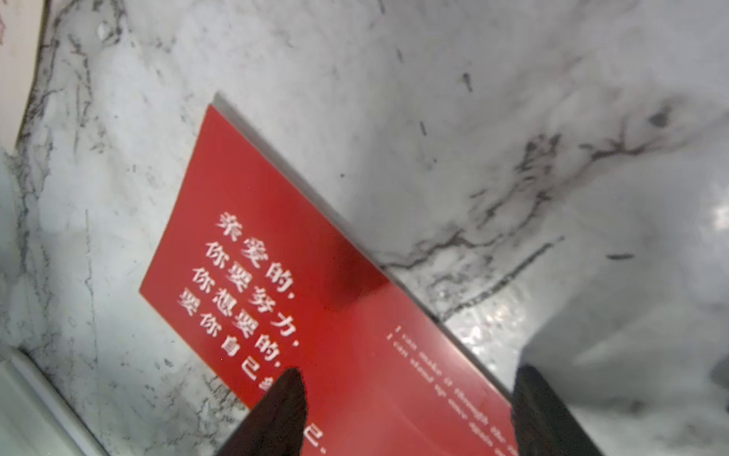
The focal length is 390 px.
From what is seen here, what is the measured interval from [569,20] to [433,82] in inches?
1.09

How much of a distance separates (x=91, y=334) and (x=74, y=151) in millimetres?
95

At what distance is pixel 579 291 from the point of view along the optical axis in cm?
8.0

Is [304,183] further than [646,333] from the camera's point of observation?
Yes

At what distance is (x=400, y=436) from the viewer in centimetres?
12.8

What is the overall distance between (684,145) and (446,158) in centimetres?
4.4

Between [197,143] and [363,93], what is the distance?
5.8 cm

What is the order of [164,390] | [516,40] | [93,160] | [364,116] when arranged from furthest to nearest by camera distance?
[164,390] > [93,160] > [364,116] > [516,40]

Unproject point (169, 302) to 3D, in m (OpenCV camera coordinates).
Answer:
(-0.072, 0.025, 0.161)

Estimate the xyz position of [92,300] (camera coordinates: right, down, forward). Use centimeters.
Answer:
(-12.0, 2.8, 19.4)

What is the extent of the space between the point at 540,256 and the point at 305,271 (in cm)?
6.7

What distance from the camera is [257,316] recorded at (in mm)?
140

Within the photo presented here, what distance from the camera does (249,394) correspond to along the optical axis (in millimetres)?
159

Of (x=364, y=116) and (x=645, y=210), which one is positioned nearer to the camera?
(x=645, y=210)

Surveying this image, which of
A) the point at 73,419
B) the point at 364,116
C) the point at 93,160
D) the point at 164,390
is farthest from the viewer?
the point at 73,419

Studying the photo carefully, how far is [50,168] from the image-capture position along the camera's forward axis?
0.546ft

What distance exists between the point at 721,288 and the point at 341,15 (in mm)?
91

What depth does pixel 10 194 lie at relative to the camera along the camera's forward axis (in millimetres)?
193

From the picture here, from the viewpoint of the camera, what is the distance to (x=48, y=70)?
0.141 metres

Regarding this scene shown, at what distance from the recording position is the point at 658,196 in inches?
2.57

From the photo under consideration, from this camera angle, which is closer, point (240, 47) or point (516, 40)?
point (516, 40)

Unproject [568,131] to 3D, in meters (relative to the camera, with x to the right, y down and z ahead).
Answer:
(0.039, -0.017, 0.068)

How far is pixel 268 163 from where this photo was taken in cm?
10.8
